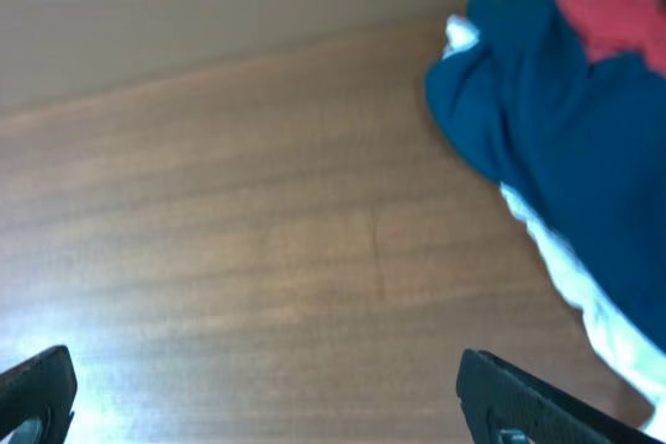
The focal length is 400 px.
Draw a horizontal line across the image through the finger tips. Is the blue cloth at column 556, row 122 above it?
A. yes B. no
A.
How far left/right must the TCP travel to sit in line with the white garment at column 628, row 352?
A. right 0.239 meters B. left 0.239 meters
A.
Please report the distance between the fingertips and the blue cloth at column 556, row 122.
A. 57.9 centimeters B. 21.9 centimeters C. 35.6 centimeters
C.
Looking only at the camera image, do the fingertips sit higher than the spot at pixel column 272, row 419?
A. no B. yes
B.
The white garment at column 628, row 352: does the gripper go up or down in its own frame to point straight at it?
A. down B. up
A.
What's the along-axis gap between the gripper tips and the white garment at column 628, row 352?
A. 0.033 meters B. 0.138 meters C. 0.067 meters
B.
